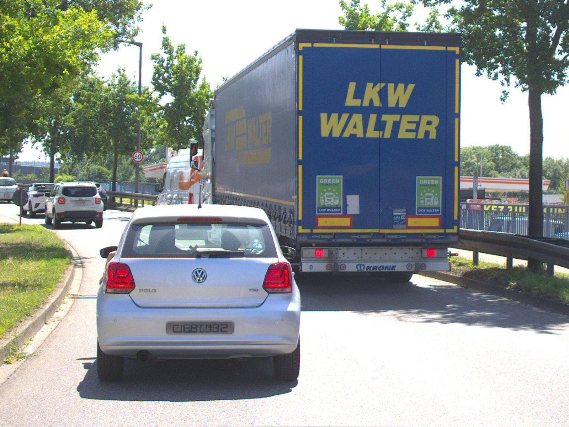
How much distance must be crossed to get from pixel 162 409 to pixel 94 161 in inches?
2724

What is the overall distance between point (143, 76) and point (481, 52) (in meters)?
47.2

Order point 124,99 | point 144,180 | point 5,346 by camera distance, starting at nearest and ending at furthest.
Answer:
point 5,346, point 124,99, point 144,180

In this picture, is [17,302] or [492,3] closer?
[17,302]

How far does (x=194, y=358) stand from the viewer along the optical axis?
30.8ft

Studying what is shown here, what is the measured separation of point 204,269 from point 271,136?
1307cm

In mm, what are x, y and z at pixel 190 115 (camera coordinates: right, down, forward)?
(-4274, -4434, 55652)

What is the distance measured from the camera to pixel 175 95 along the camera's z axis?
55.7m

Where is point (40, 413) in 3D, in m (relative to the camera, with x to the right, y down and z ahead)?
(-1.71, 1.39, 8.57)

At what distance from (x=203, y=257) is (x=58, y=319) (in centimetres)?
597

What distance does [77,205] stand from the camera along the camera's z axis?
146 ft

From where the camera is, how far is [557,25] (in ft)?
62.1

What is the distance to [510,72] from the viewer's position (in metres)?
21.8

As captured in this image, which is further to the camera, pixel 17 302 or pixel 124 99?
pixel 124 99

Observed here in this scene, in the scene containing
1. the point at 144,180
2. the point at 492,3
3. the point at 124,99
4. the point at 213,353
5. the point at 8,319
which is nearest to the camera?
the point at 213,353

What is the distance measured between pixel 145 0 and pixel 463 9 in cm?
860

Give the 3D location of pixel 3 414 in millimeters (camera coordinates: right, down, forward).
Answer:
(-1952, 1386, 8486)

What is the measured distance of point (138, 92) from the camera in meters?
66.2

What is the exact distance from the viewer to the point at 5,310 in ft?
45.6

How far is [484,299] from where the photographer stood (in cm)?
1796

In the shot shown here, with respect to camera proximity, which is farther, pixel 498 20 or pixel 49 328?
pixel 498 20

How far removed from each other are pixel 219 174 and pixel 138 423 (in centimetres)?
2443

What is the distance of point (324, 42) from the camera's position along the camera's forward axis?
18.2m
